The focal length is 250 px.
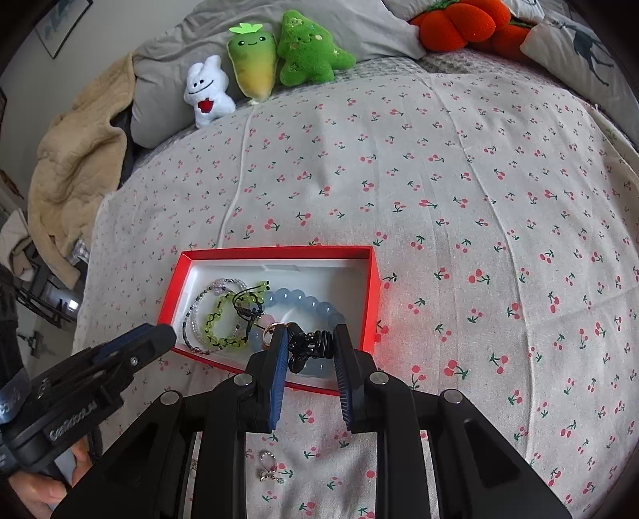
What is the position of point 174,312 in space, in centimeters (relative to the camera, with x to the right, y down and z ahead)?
(-13.0, 4.0, 20.3)

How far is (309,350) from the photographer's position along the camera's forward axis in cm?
11.5

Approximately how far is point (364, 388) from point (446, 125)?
0.309 m

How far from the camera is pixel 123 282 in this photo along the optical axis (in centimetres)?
33.6

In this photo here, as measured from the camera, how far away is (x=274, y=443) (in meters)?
0.157

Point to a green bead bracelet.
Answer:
(218,323)

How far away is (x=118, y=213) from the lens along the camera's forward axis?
1.518 feet

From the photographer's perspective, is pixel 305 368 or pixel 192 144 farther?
pixel 192 144

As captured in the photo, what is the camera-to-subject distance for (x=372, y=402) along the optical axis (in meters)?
0.071

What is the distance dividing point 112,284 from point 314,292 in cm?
42.2

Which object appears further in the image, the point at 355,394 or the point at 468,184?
the point at 468,184

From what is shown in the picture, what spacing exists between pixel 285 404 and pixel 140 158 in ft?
3.199

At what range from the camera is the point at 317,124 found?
287 millimetres

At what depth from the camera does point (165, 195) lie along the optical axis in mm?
379

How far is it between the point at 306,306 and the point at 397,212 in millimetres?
124

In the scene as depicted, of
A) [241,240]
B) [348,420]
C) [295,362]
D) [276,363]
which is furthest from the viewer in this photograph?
[241,240]

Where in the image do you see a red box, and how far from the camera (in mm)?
(369, 295), 139 mm

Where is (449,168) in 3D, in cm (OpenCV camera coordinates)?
(14.9, -11.1, 22.3)

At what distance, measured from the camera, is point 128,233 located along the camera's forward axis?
1.371ft

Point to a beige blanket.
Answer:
(72, 167)

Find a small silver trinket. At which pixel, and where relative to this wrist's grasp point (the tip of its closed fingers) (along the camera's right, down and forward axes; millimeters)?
[269, 466], offset (-36, 122, 19)

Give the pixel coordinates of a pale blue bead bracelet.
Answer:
[307,302]
